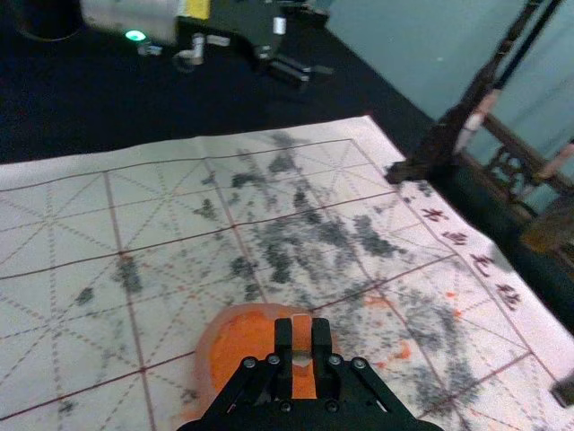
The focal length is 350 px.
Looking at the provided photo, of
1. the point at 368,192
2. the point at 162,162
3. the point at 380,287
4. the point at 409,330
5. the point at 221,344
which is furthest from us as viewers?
the point at 368,192

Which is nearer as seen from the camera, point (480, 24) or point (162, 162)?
point (162, 162)

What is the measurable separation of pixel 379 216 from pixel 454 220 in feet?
0.289

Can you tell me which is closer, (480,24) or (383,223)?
(383,223)

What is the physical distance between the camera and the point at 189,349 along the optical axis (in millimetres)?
251

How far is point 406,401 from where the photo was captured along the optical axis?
24.9 centimetres

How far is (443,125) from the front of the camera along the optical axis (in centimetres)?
37.2

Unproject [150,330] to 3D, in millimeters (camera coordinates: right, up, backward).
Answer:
(-97, -83, -254)

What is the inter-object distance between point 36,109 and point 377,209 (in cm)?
39.3

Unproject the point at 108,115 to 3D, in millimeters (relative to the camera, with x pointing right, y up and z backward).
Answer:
(-203, 116, -405)

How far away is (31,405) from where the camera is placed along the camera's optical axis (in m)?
0.213

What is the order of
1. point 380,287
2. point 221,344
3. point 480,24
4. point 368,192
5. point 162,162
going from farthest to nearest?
point 480,24 > point 368,192 > point 162,162 > point 380,287 > point 221,344

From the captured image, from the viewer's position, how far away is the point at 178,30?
1.031ft

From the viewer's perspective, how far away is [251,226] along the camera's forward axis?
33.3cm

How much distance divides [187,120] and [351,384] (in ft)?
1.233

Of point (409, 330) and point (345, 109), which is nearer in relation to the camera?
point (409, 330)

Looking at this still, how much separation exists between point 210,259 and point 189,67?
190 mm

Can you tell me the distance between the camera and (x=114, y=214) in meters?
0.315

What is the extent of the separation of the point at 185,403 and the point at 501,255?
1.064 feet

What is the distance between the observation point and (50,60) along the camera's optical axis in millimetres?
457

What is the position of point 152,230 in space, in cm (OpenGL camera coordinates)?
(-11.7, -1.3, -31.1)

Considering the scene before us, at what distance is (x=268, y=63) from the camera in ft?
1.053

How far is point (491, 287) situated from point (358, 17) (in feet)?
1.723
